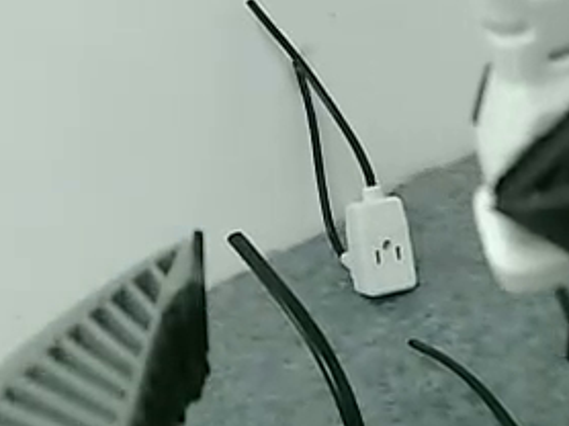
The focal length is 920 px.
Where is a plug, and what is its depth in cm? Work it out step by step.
Position in the image: (379, 248)
Edge pixels: (366, 187), (384, 294)
Apparent size = sqrt((384 - 366)^2 + (294 - 187)^2) = 109 px
Physical size ≈ 5.8 cm
Depth = focal length * physical size / apparent size = 920 * 5.8 / 109 = 49.0 cm
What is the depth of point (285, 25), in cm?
55.8
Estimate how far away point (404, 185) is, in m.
0.62
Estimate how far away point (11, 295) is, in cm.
51.1
